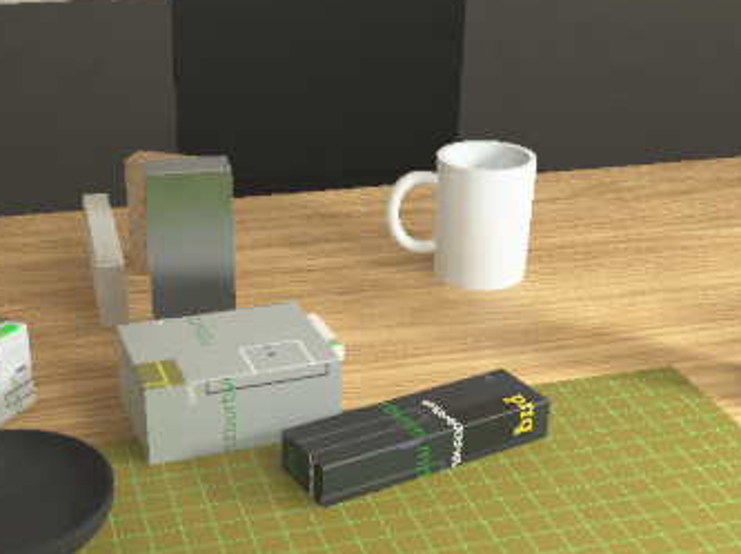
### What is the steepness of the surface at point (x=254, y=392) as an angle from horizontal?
about 90 deg

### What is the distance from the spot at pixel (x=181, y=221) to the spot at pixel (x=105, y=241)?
about 129 millimetres

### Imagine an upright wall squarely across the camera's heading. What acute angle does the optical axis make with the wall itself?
about 66 deg

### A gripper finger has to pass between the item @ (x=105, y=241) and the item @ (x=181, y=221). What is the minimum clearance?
about 40 millimetres

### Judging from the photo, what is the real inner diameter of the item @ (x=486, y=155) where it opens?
about 63 millimetres

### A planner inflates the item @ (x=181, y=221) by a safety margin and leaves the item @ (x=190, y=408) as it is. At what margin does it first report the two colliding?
about 28 millimetres

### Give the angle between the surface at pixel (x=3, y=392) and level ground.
about 90 deg

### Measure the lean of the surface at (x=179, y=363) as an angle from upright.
about 90 deg

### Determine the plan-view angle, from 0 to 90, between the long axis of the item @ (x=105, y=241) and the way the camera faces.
about 16 deg

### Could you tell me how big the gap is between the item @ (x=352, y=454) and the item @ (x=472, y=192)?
about 174 millimetres

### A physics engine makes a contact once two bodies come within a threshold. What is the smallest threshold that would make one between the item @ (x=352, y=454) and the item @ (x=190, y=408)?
about 18 millimetres

